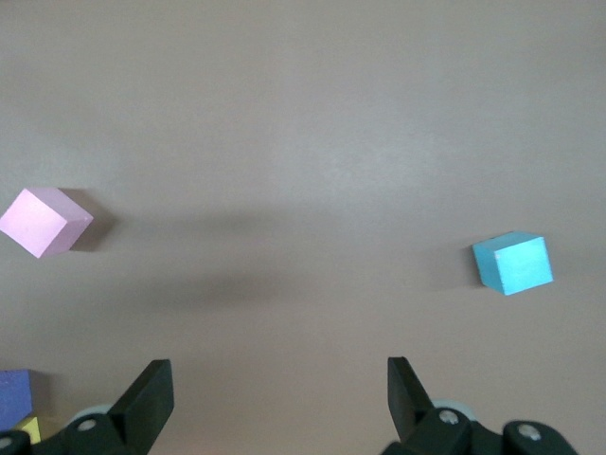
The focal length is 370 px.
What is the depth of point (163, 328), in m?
0.507
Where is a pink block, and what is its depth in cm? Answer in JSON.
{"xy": [44, 222], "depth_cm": 43.0}
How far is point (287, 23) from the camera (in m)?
0.468
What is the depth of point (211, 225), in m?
0.493
